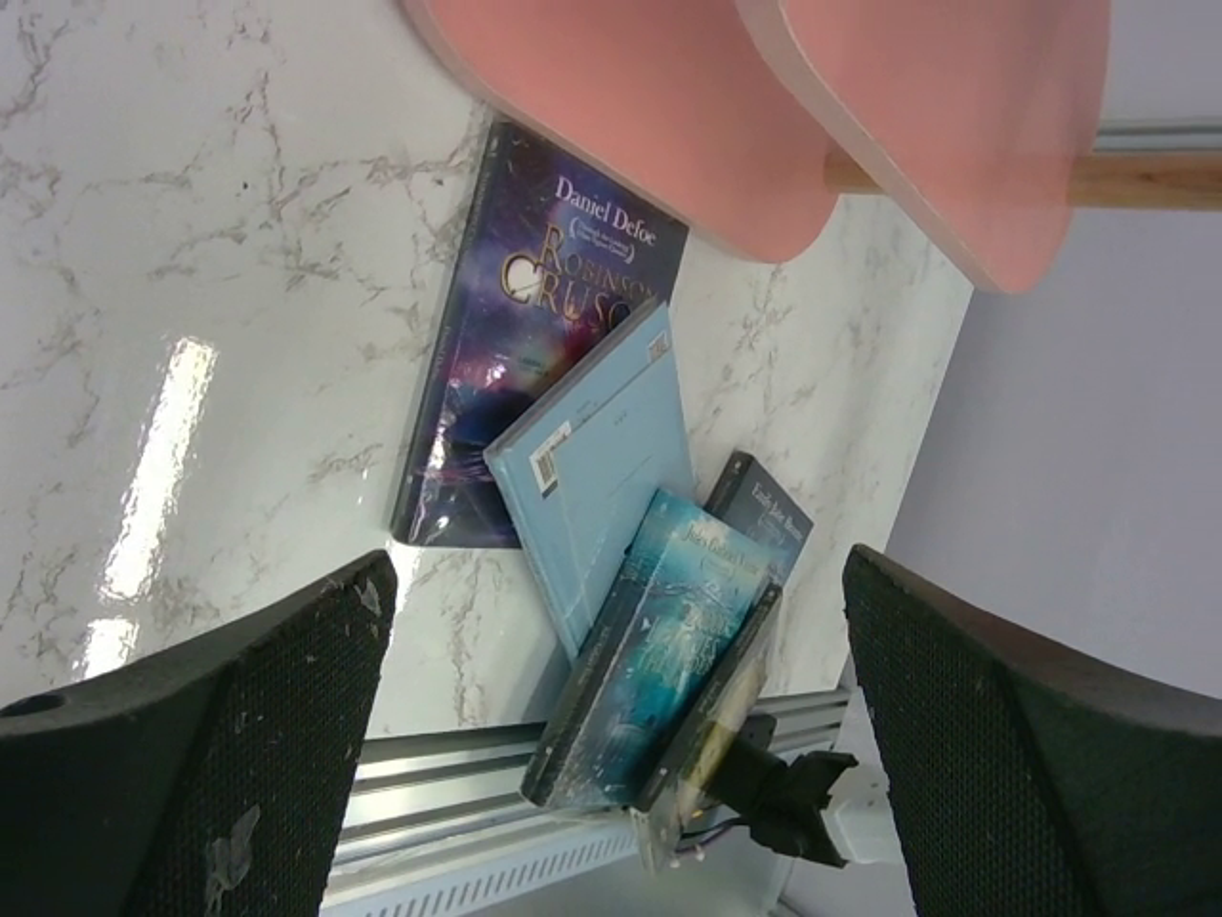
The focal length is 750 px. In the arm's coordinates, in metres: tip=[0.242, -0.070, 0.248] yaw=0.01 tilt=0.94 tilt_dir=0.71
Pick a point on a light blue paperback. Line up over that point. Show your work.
Light blue paperback: pixel (583, 459)
Spot straight below the gripper: (202, 378)
Error right in the picture ≈ 0.175 m
Error up in the picture ≈ -0.070 m
Picture right, in the arm's axes = (cos(yaw), sin(yaw)) = (cos(0.01), sin(0.01)) = (1.000, 0.010)
Picture up, in the arm's axes = (-sin(yaw), cos(yaw)) = (-0.010, 1.000)
Move = error right × picture right + error up × picture up = 0.175 × (1.000, 0.010) + (-0.070) × (-0.010, 1.000) = (0.176, -0.068) m
New position = tip + move = (0.242, -0.070) + (0.176, -0.068) = (0.418, -0.138) m
Distance to move = √(0.176² + (-0.068)²) = 0.189 m
Lined up to begin with (within 0.02 m)? 0.189 ≥ 0.02, so no
